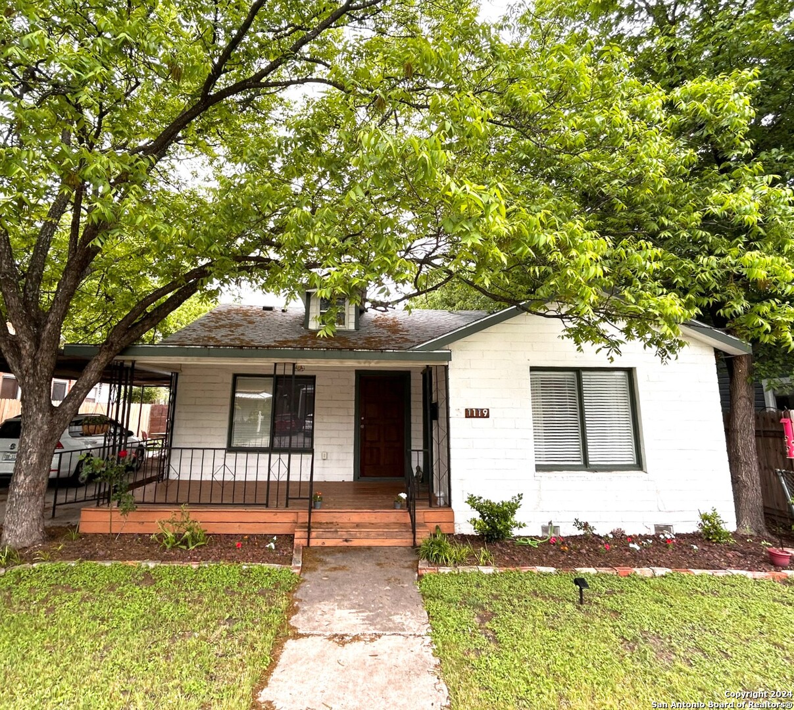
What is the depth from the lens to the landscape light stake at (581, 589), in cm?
378.1
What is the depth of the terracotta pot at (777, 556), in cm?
503.5
